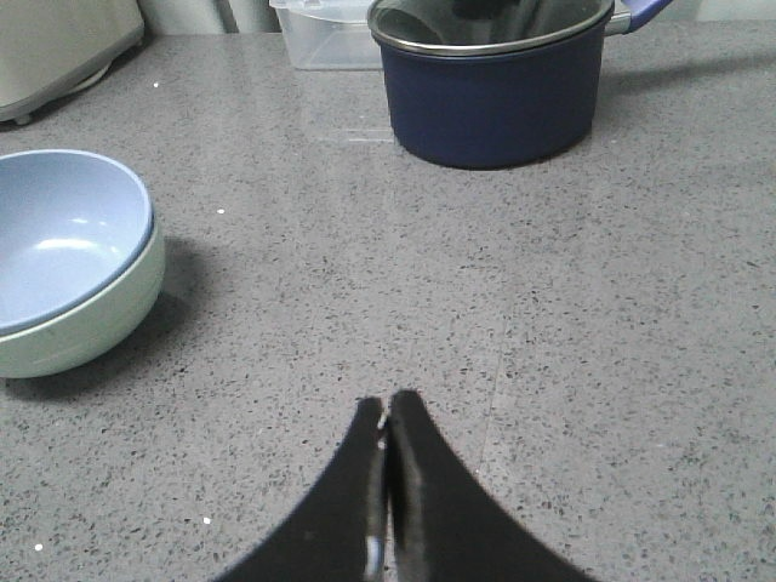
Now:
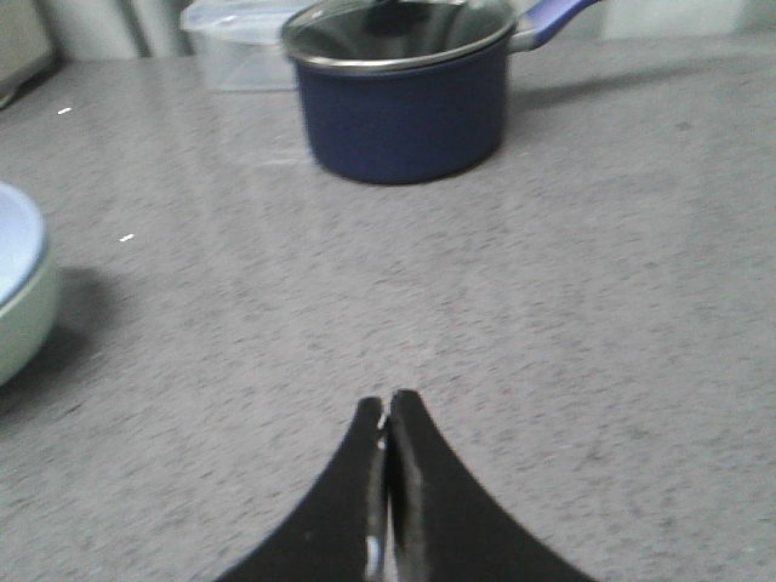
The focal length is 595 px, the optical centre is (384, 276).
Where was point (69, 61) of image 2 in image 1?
[159, 35]
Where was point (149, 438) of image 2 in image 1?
[249, 404]
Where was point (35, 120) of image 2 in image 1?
[129, 93]
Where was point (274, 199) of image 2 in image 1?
[360, 179]
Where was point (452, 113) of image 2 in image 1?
[546, 98]
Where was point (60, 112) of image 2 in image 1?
[151, 86]
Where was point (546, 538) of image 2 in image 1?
[638, 532]
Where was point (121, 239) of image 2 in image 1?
[216, 212]
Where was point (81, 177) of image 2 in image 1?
[175, 151]
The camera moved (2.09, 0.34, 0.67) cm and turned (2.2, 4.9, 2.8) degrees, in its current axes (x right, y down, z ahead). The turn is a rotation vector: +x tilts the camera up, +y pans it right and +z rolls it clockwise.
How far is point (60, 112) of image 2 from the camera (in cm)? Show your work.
Same point in image 1: (151, 86)
Lens distortion: small
Corrected for the turn = (151, 86) rotated by (-2.2, -4.9, -2.8) degrees = (84, 117)
Disparity in x = 84 - 60 = 24 px
Pixels from centre = 84 - 384 = -300 px
Depth = (focal length * move right - pixels from centre * move ahead) / disparity = (595 * 2.09 - (-300) * 0.67) / 24 = (1243.55 - (-201)) / 24 = 1444.55 / 24 = 60.2 cm
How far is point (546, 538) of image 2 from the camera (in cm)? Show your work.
Same point in image 1: (638, 532)
Lens distortion: small
Corrected for the turn = (638, 532) rotated by (-2.2, -4.9, -2.8) degrees = (596, 539)
Disparity in x = 596 - 546 = 50 px
Pixels from centre = 596 - 384 = 212 px
Depth = (focal length * move right - pixels from centre * move ahead) / disparity = (595 * 2.09 - 212 * 0.67) / 50 = (1243.55 - 142.04) / 50 = 1101.51 / 50 = 22.0 cm
